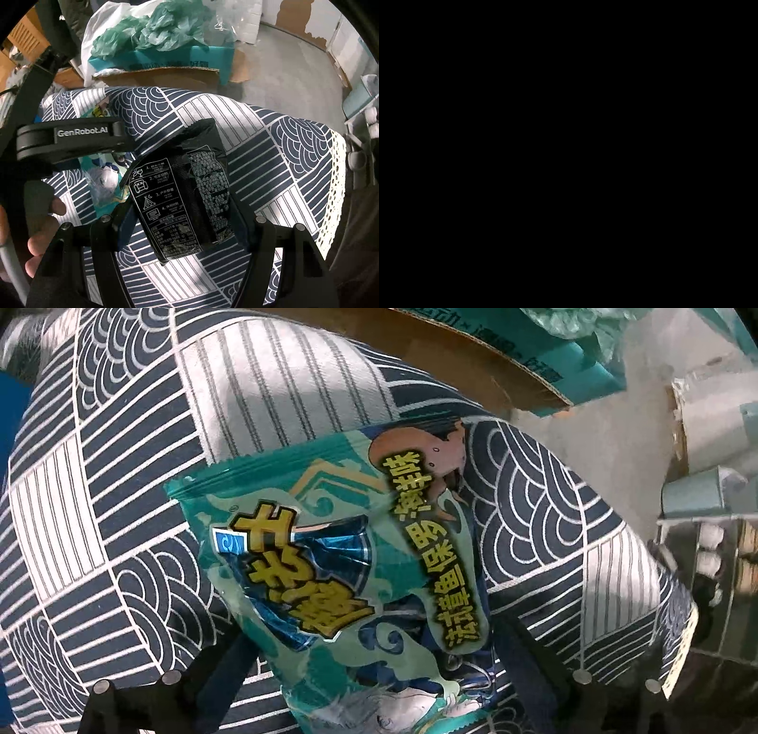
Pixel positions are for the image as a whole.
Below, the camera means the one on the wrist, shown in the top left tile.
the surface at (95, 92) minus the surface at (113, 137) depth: 87 millimeters
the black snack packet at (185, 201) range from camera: 98 millimeters
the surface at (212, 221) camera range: 97 millimeters
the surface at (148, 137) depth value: 174 millimeters
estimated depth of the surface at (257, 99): 572 millimeters
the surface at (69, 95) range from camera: 210 millimeters
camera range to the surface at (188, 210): 97 millimeters
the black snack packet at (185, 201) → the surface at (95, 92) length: 220 millimeters
